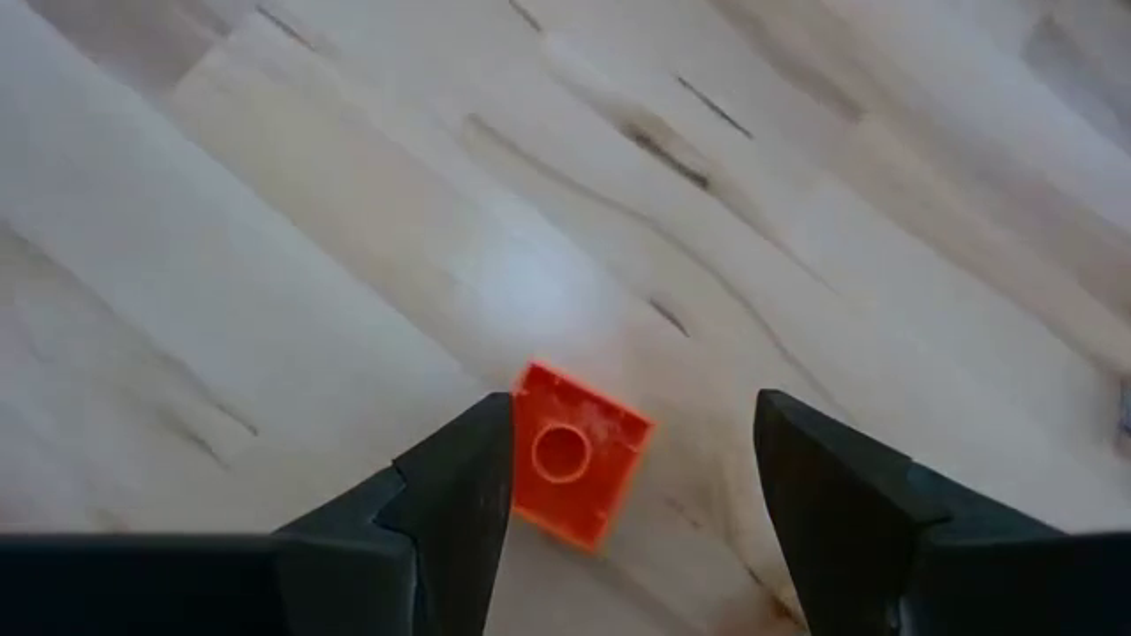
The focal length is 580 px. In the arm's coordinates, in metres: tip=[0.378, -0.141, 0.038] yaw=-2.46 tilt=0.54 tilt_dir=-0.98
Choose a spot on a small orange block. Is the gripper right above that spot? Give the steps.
Small orange block: pixel (584, 435)
Going straight down, the gripper lands at: (621, 422)
Gap right in the image ≈ -0.008 m
Gap up in the image ≈ -0.004 m
Image right, in the arm's axes = (cos(yaw), sin(yaw)) = (cos(-2.46), sin(-2.46)) = (-0.777, -0.630)
Image up, in the arm's axes = (-sin(yaw), cos(yaw)) = (0.630, -0.777)
Move = gap right × image right + gap up × image up = -0.008 × (-0.777, -0.630) + (-0.004) × (0.630, -0.777) = (0.004, 0.008) m
Target = tip + move = (0.378, -0.141) + (0.004, 0.008) = (0.382, -0.133) m
Distance to move = √(0.004² + 0.008²) = 0.009 m
Lined up (within 0.02 m)? 0.009 < 0.02, so yes
